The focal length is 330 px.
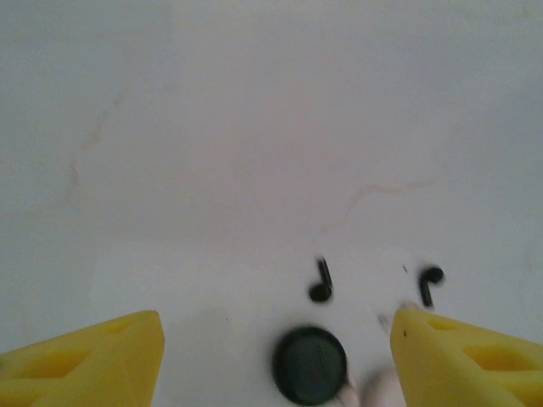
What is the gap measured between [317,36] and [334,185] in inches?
6.32

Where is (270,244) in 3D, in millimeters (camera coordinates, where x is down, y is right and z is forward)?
(32, -2, 249)

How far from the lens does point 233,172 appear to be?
10.39 inches

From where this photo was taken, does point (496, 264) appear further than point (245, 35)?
No

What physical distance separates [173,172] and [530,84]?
390mm

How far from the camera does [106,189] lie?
242 millimetres

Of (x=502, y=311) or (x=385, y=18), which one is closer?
(x=502, y=311)

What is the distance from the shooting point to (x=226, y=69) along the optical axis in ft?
0.973

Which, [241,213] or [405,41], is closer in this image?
[241,213]

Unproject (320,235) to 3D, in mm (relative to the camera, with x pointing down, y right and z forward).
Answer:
(26, 37, 259)

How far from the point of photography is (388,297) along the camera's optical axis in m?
0.251

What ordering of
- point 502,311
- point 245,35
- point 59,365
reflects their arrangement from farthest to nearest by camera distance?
point 245,35 > point 502,311 > point 59,365

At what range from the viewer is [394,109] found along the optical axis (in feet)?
1.037

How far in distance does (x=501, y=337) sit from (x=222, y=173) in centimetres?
21.8

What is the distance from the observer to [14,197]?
0.749 ft

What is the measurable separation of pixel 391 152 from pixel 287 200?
0.110m

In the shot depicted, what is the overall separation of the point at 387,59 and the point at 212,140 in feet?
0.662

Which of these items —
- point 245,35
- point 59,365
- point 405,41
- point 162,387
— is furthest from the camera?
point 405,41

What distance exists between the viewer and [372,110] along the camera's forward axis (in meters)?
0.311

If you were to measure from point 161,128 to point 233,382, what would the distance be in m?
0.194

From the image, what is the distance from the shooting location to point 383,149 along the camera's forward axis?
0.977 ft

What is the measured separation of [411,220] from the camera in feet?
0.913

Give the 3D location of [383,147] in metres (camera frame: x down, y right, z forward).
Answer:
(-0.049, 0.099, 0.298)
